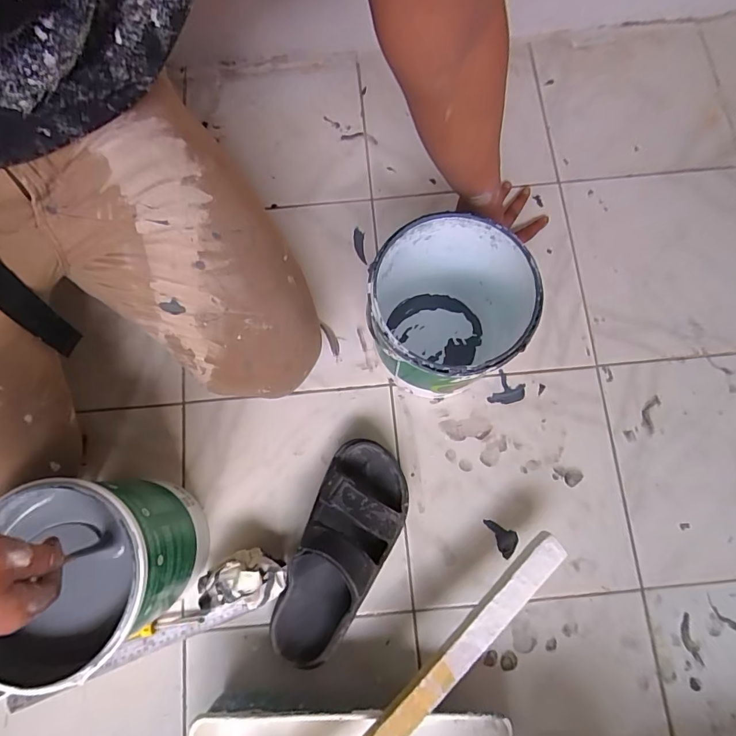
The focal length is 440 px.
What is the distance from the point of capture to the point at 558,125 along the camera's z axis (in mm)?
749

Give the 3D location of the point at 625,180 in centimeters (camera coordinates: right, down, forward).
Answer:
(41.3, -30.1, 70.9)

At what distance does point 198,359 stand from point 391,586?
0.39 m

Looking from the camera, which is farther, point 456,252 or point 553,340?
point 553,340

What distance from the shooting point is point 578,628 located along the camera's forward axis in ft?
1.88

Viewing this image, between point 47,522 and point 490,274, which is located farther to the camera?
point 490,274

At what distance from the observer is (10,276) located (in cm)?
41.5

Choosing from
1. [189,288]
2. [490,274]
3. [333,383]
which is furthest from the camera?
[333,383]

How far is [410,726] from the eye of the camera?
481mm

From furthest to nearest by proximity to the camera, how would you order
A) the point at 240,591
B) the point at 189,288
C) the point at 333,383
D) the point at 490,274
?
the point at 333,383
the point at 490,274
the point at 240,591
the point at 189,288

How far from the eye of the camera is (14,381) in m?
0.47

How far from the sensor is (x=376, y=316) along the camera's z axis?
1.532 feet

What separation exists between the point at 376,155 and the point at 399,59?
1.344ft

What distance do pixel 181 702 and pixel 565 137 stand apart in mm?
1010

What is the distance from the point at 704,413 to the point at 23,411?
0.88 m

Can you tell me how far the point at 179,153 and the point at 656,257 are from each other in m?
0.70

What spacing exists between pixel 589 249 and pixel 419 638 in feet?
2.03

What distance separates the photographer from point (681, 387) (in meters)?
0.66

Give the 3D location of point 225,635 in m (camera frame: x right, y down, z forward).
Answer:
(-0.187, 0.351, 0.581)

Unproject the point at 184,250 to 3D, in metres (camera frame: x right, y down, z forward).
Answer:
(-0.185, -0.118, 0.444)

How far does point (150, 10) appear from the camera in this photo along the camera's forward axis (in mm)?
267

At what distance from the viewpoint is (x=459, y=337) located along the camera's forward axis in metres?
0.66

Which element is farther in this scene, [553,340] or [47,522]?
[553,340]
